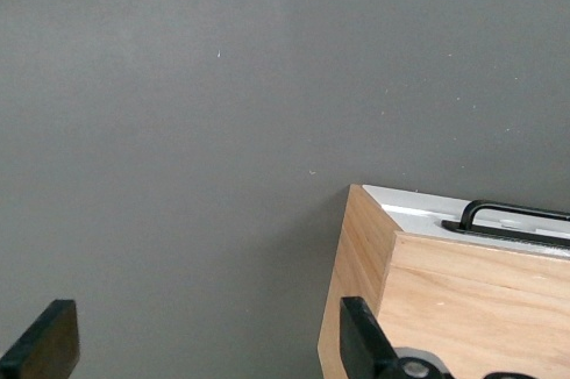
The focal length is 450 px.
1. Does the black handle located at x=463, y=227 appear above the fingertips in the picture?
Yes.
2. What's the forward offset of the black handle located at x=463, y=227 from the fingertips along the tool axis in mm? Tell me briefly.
The black handle located at x=463, y=227: 296mm.
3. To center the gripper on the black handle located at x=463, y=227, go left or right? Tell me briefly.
That's right.
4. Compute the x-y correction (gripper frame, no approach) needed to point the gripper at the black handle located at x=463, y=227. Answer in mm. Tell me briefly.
It's 242mm right and 36mm down in the gripper's frame.
